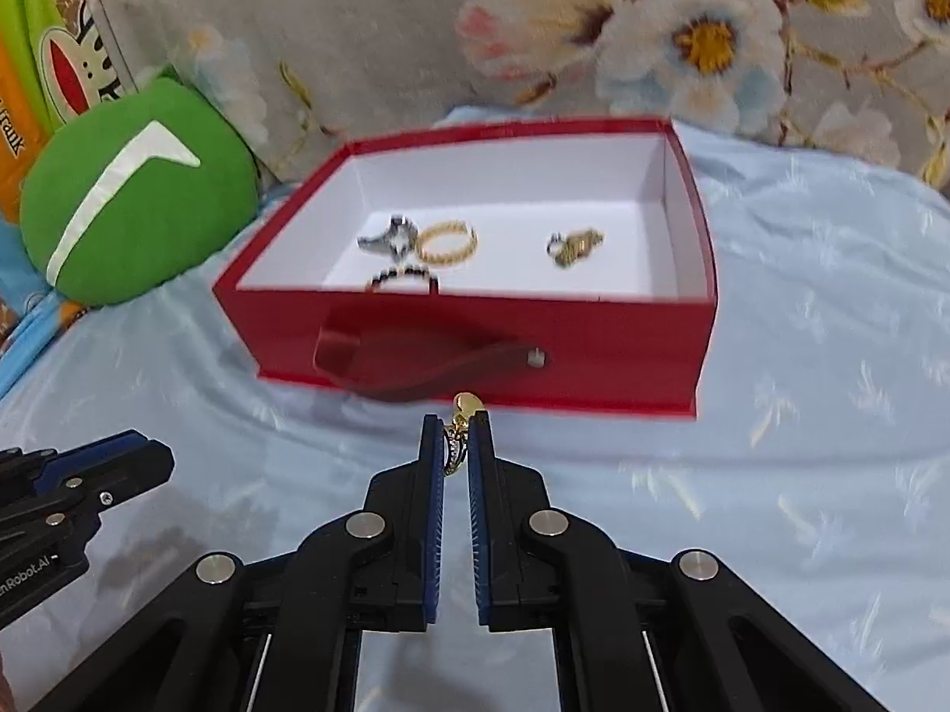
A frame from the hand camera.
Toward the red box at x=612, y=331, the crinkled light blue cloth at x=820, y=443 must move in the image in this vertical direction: up.
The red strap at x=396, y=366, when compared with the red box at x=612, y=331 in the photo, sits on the left.
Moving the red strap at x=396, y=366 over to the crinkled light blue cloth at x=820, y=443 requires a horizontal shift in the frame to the right.
